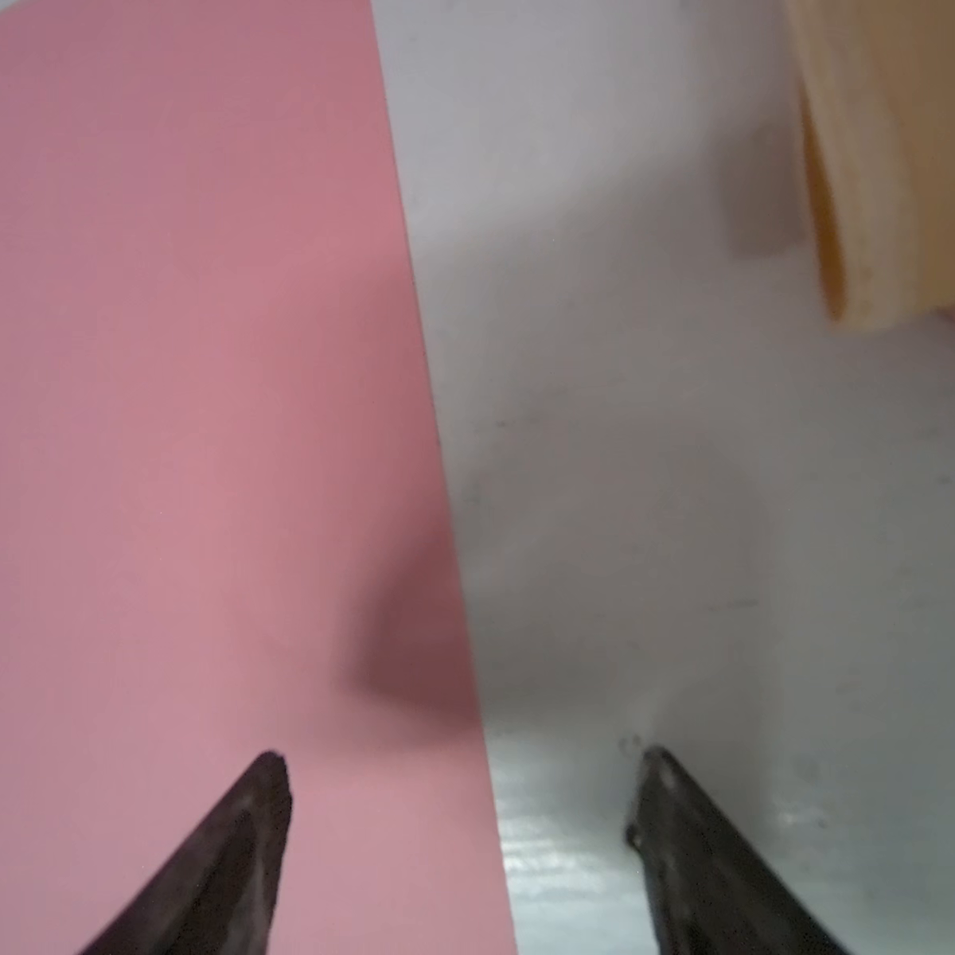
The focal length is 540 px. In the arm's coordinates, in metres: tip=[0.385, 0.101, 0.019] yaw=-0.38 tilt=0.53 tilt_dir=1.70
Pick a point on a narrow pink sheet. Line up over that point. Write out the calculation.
Narrow pink sheet: at (79, 267)
Where the gripper would land: (472, 753)
Error right in the image ≈ -0.094 m
Error up in the image ≈ 0.095 m
Image right, in the arm's axes = (cos(yaw), sin(yaw)) = (cos(-0.38), sin(-0.38)) = (0.929, -0.371)
Image up, in the arm's axes = (-sin(yaw), cos(yaw)) = (0.371, 0.929)
Move = error right × image right + error up × image up = -0.094 × (0.929, -0.371) + 0.095 × (0.371, 0.929) = (-0.052, 0.123) m
Target = tip + move = (0.385, 0.101) + (-0.052, 0.123) = (0.333, 0.224) m
Length of the move = √((-0.052)² + 0.123²) = 0.134 m
Lined up to begin with (within 0.02 m)? 0.134 ≥ 0.02, so no
